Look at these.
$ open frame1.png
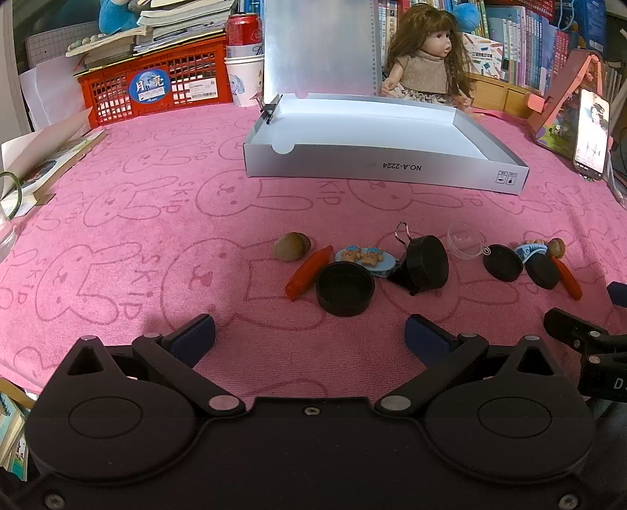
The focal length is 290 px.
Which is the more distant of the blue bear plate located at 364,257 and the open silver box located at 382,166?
The open silver box.

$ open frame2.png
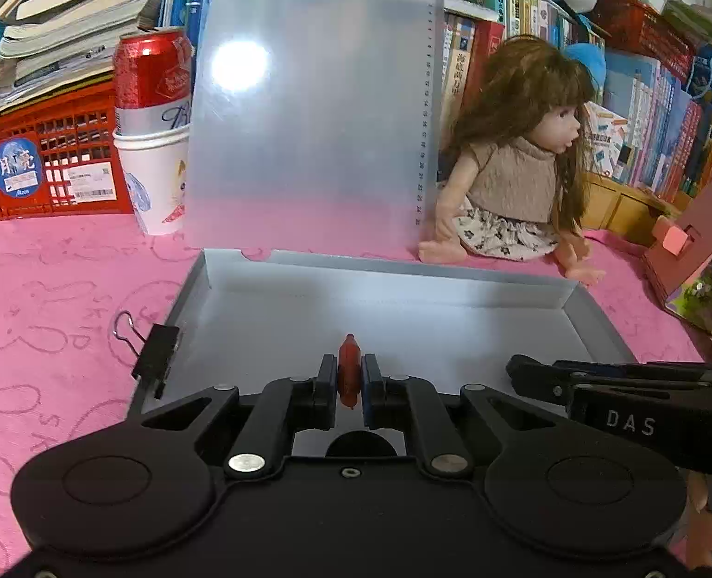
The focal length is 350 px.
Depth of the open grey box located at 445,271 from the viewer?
246 mm.

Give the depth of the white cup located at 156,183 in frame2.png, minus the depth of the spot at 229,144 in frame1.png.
-102 mm.

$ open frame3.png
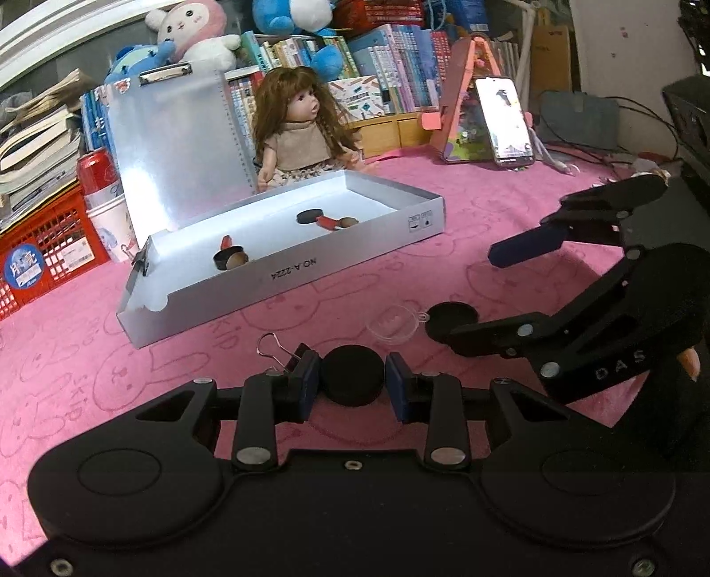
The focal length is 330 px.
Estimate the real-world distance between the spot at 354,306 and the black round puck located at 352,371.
81 mm.

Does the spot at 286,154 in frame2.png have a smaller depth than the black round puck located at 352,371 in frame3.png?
No.

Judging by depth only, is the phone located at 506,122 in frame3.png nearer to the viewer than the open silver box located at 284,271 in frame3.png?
No.

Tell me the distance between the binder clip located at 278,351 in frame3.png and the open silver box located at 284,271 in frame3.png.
74 mm.

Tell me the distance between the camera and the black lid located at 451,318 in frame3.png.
200 mm.

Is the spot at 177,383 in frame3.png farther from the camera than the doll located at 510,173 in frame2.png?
No.

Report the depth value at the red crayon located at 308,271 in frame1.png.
175 mm.

